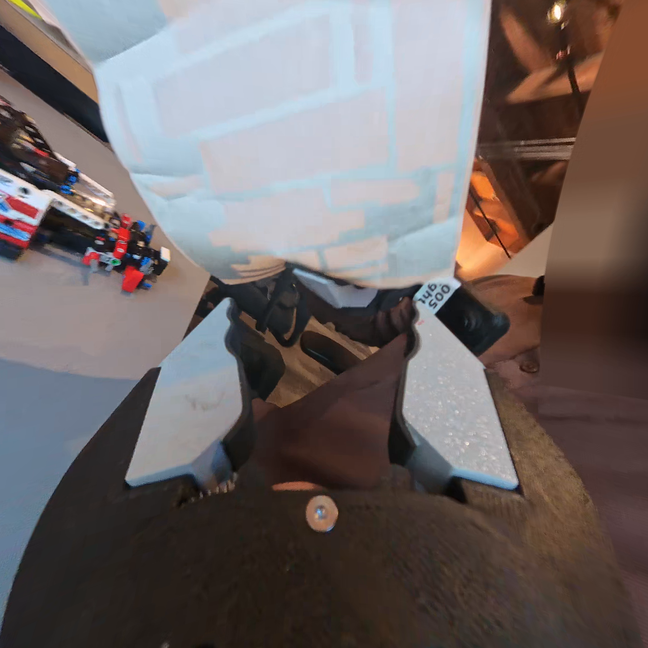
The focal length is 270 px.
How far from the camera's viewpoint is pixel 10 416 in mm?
137

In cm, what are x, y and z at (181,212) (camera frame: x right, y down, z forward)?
(-6.5, -5.1, 12.4)

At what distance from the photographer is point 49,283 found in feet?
0.674

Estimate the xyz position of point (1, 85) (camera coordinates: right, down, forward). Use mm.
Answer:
(-440, -325, 370)

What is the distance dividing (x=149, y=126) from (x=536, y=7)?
14.016 ft

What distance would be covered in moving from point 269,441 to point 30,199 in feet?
0.918

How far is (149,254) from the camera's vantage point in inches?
11.78

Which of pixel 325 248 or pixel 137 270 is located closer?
pixel 325 248

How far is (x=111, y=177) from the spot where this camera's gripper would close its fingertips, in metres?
0.456

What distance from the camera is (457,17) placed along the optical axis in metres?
0.075

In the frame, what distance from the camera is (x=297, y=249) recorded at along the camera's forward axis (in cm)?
13.2

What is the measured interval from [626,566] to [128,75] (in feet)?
1.048

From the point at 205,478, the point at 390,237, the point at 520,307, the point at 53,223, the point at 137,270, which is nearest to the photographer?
the point at 205,478

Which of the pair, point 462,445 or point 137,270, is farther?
point 137,270

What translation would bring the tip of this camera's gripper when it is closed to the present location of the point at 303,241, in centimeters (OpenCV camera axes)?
(-0.9, -2.4, -2.4)

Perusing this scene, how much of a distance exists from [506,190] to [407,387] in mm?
5217

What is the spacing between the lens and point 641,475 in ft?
0.577

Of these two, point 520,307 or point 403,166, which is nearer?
point 403,166

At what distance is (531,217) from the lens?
4.310 m

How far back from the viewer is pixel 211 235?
0.433ft

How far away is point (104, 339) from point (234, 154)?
0.183 metres

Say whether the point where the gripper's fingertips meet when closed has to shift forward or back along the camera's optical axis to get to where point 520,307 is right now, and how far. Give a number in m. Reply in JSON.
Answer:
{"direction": "forward", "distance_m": 0.165}

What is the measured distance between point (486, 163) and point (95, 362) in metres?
4.999

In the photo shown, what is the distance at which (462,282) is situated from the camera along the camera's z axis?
236 millimetres

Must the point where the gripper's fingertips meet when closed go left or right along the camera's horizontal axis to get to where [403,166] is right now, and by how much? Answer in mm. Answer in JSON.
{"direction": "right", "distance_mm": 29}

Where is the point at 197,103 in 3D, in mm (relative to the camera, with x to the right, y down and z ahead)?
(-44, -77, 94)

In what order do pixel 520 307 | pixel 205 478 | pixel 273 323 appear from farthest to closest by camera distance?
1. pixel 273 323
2. pixel 520 307
3. pixel 205 478
